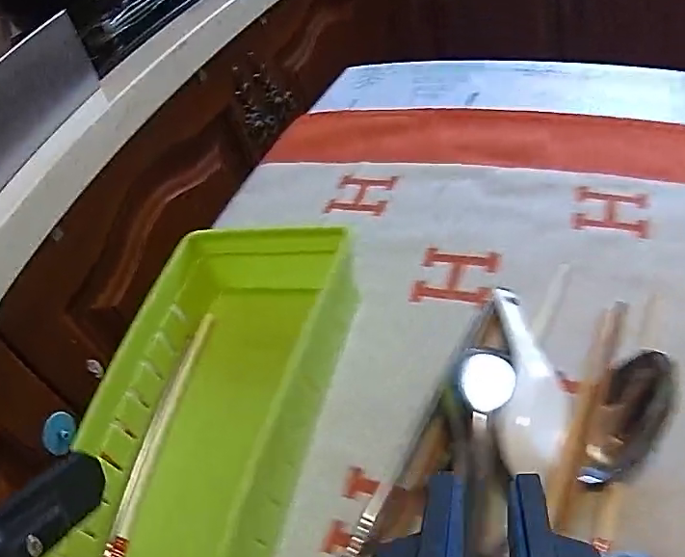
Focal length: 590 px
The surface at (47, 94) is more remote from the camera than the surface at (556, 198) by one hundred six millimetres.
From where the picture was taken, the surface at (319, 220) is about four hundred twenty-three millimetres away.
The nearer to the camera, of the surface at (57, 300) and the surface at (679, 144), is the surface at (679, 144).
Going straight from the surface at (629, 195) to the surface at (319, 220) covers two hundred thirteen millimetres.
